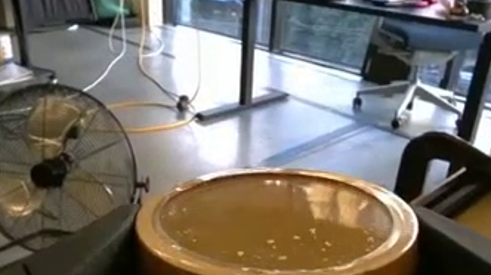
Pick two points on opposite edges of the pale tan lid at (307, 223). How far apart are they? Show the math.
Actual span ≈ 5.3 cm
Edge pixels: (141, 223), (416, 223)
Span in pixels = 416 - 141 = 275 px
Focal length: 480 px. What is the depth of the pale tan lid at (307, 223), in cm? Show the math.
Distance = focal length * actual span / span in pixels = 480 * 5.3 / 275 = 9.3 cm
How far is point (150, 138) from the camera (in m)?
2.593
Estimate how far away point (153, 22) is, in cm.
494.8
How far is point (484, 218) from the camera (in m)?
0.385
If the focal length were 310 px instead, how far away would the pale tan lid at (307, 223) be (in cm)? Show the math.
Distance = focal length * actual span / span in pixels = 310 * 5.3 / 275 = 6.0 cm
